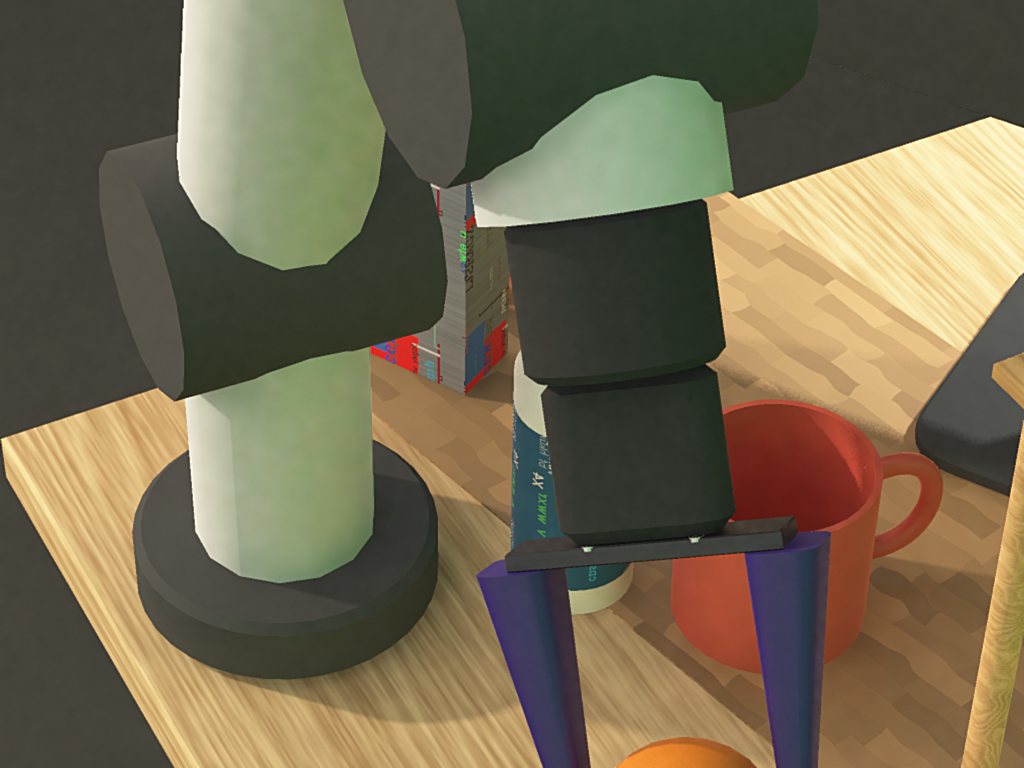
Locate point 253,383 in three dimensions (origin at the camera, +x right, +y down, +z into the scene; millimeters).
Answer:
(-105, 0, 1173)

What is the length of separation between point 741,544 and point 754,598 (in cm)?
1.7

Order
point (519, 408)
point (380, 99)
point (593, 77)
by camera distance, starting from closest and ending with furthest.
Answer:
point (593, 77), point (380, 99), point (519, 408)

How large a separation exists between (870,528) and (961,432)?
0.495ft

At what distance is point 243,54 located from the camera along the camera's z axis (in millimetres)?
1024

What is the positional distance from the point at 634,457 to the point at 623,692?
39.4 centimetres

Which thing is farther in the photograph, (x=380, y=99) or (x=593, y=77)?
(x=380, y=99)

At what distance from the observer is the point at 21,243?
2.615 m

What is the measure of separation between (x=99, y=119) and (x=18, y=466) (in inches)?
56.87

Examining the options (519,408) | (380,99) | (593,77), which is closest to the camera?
(593,77)

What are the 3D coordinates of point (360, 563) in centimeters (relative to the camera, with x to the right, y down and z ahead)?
(-6.6, 7.8, 125.7)

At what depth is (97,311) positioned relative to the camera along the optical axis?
8.351ft

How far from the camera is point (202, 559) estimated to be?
1257mm

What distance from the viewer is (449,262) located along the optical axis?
1341 mm

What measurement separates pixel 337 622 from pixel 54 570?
1111 mm

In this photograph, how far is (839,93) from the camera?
9.214 feet

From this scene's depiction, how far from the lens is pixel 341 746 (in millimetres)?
1224

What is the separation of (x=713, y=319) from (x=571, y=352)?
1.79 inches

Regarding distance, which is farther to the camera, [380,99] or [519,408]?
[519,408]

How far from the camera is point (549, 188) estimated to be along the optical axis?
0.838m

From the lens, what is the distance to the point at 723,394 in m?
1.394

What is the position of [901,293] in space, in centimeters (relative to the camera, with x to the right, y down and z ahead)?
(19.7, -4.6, 145.6)

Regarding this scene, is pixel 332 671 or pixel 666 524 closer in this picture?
pixel 666 524
